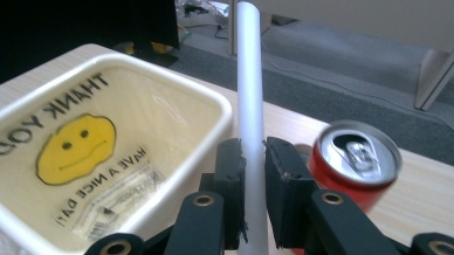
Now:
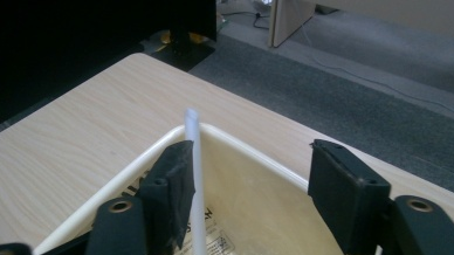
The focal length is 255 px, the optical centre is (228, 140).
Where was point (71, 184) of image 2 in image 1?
hidden
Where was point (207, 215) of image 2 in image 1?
[140, 154]
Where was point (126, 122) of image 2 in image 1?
hidden
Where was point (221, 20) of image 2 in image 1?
[184, 32]
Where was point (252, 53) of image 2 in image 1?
[214, 60]
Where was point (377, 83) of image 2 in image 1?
[328, 83]
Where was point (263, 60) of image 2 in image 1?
[225, 66]
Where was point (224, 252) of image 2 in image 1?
[155, 182]
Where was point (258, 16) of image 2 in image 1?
[219, 28]
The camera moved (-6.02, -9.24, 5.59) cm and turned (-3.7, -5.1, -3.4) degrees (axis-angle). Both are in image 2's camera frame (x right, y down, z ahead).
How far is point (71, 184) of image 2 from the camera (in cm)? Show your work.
Match in image 1: hidden, so can't triangulate
Depth by eye ≈ 33.9 cm
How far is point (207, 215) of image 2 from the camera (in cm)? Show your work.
Match in image 1: (140, 154)
Lens distortion: small
Corrected for the turn = (140, 154) rotated by (3.7, 5.1, 3.4) degrees = (165, 133)
Shift in y = 133 − 215 = -82 px
Pixels from centre = 133 − 140 = -7 px
Depth = (focal length × move down − pixels from centre × move ahead) ÷ shift = (255 × (-9.24) − (-7) × 5.59) ÷ (-82) = (-2356.2 − (-39.13)) ÷ (-82) = -2317.07 ÷ (-82) = 28.3 cm
